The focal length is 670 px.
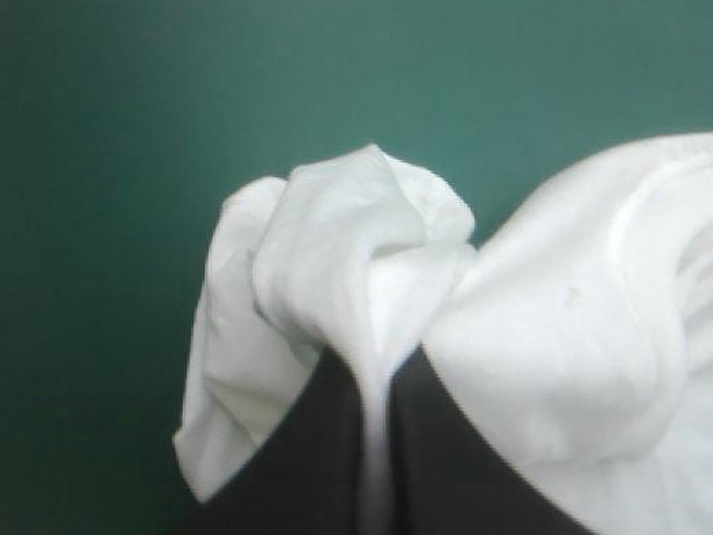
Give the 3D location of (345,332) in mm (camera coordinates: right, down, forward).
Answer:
(-2, 10, 110)

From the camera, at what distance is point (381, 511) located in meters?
0.10

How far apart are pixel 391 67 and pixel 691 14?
0.12 metres

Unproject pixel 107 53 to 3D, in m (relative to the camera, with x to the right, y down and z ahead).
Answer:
(-0.087, -0.075, 0.233)

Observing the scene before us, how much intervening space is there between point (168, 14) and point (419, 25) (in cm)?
9.1

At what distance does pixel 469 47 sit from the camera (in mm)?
243

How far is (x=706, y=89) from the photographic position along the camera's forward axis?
246mm

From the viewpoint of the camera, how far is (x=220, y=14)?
0.24 m

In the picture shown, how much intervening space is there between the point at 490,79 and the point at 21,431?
19.2cm

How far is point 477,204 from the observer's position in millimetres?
232

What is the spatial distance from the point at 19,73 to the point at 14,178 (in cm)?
3.7

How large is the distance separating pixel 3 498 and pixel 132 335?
0.186 feet

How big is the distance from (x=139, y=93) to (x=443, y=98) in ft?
0.35

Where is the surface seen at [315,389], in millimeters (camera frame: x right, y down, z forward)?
(-6, 17, 98)

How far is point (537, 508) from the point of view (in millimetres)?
71

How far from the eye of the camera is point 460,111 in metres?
0.24

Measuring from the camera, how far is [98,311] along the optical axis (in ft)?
0.71

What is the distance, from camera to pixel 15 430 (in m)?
0.21
